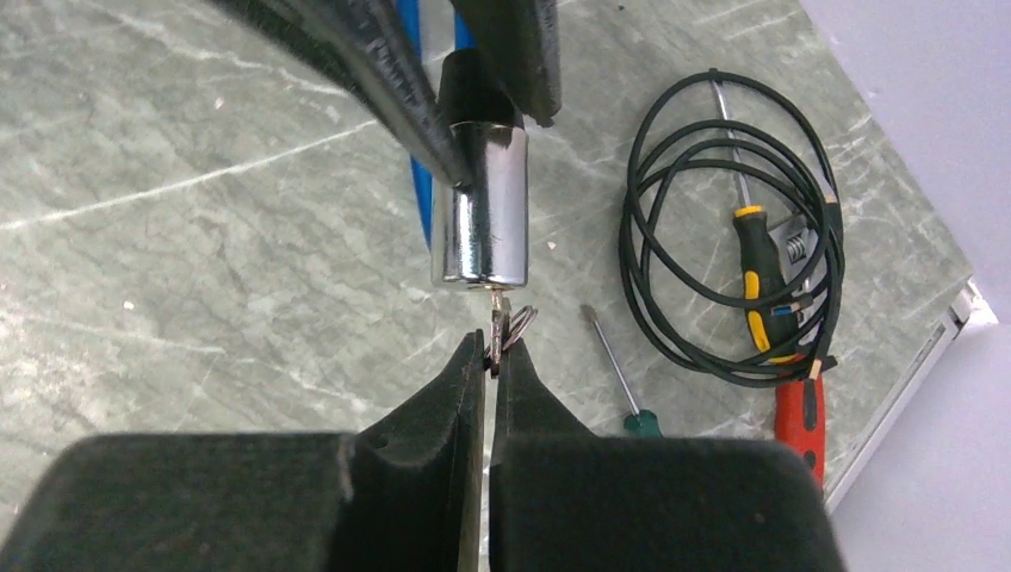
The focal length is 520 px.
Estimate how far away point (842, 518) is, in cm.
39.5
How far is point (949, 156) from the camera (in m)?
0.384
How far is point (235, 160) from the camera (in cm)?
26.1
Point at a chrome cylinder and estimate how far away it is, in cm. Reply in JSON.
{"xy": [478, 211], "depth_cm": 12.1}
